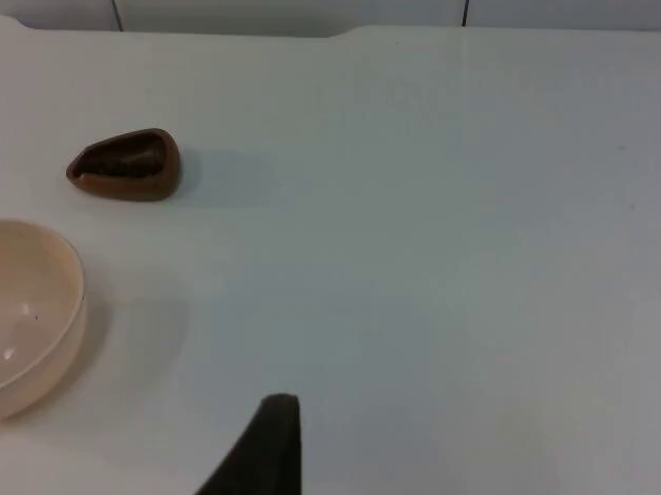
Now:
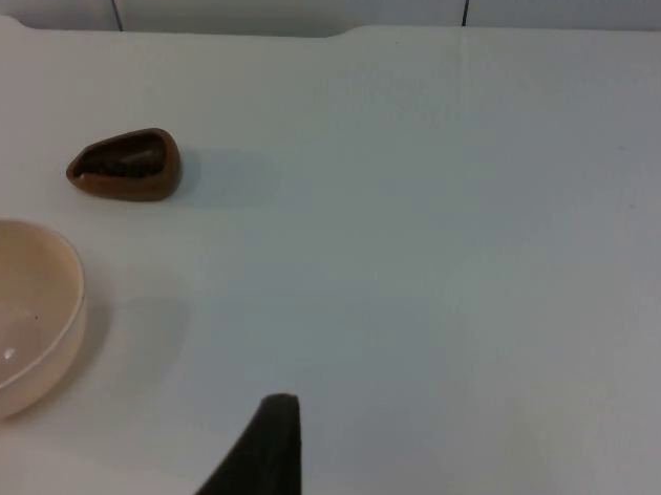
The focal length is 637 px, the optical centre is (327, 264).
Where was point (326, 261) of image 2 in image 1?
[327, 261]
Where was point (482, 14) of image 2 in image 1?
[481, 14]
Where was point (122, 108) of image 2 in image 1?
[122, 108]
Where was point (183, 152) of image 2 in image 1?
[182, 152]
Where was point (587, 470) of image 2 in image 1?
[587, 470]
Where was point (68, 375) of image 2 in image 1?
[68, 375]
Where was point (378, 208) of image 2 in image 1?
[378, 208]
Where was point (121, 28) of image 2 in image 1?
[120, 28]
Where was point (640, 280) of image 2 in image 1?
[640, 280]
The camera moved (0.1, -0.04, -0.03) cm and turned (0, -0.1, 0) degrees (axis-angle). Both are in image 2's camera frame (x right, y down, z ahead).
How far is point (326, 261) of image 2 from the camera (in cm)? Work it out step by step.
Match in image 1: (327, 261)
Lens distortion: small
Corrected for the turn = (327, 261) rotated by (0, 0.1, 0) degrees = (328, 261)
Parallax in x = 328 - 326 = 2 px, too small to triangulate
Depth by eye: about 49.9 cm
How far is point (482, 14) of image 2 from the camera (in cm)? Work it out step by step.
Match in image 1: (481, 14)
Lens distortion: small
Corrected for the turn = (481, 14) rotated by (0, 0.1, 0) degrees = (482, 14)
Parallax in x = 482 - 482 = 0 px, too small to triangulate
Depth by eye: about 70.9 cm
